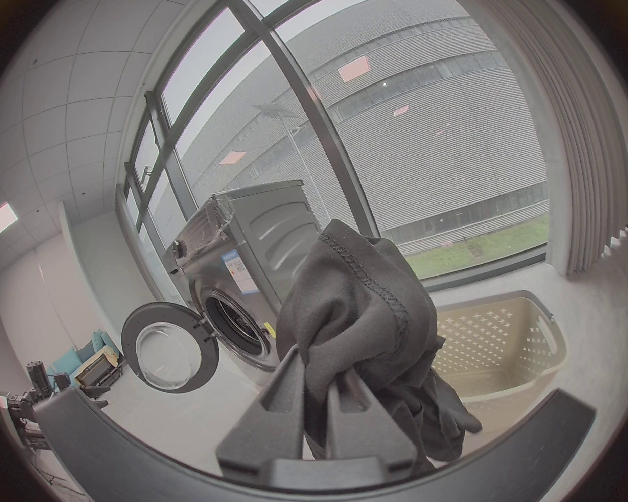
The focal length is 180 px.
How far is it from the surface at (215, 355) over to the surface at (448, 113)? roughly 156.7 centimetres
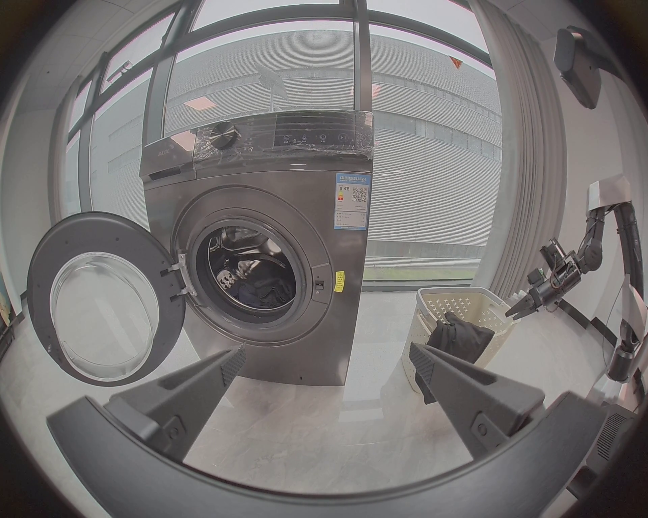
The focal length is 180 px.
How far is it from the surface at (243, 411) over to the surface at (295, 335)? roughly 37.7 centimetres
